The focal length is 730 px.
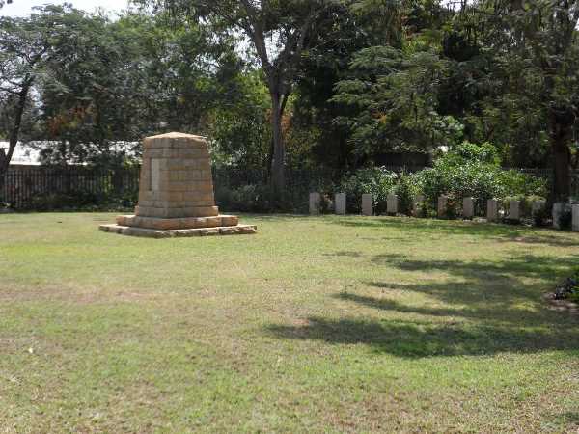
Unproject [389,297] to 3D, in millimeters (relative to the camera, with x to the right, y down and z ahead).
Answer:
(1292, 1043, 9398)

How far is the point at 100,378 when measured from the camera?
5680 millimetres

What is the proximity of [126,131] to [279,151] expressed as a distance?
689 cm

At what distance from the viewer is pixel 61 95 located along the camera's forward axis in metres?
29.7

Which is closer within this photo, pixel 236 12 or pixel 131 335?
pixel 131 335

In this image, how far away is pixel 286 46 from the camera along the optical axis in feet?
100.0

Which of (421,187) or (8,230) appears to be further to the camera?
(421,187)

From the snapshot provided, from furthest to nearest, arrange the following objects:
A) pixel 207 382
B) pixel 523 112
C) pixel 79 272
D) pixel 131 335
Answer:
pixel 523 112
pixel 79 272
pixel 131 335
pixel 207 382

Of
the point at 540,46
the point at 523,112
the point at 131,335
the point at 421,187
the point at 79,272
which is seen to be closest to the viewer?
the point at 131,335

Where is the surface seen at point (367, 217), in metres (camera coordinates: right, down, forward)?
(2.67, 0.02, 24.94)

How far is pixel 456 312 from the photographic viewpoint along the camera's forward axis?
8.45 metres

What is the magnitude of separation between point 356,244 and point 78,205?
56.7 feet

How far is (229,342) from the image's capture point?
6.84 m

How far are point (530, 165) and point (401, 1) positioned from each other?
20.8 meters

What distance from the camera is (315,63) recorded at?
3014cm

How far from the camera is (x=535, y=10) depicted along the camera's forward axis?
1231cm

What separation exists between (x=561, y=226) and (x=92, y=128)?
1964cm

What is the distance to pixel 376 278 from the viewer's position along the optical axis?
10961 millimetres

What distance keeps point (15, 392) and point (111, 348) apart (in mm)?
1275

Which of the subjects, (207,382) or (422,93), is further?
(422,93)

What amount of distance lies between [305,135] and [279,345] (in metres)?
31.7

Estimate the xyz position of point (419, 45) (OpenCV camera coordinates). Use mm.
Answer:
(4590, -6057, 25688)

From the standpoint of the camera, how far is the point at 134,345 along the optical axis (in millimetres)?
6672
